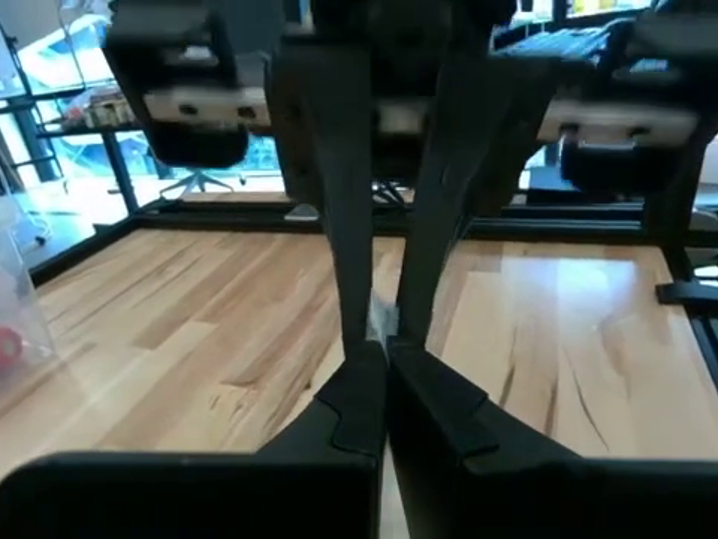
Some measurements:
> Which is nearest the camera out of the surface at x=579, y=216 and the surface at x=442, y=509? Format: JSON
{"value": "surface at x=442, y=509"}
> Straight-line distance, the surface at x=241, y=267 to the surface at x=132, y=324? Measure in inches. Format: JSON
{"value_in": 6.0}
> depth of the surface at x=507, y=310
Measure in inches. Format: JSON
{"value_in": 18.2}
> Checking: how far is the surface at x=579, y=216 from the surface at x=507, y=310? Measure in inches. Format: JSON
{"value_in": 8.7}
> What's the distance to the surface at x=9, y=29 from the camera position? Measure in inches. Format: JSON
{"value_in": 153.0}
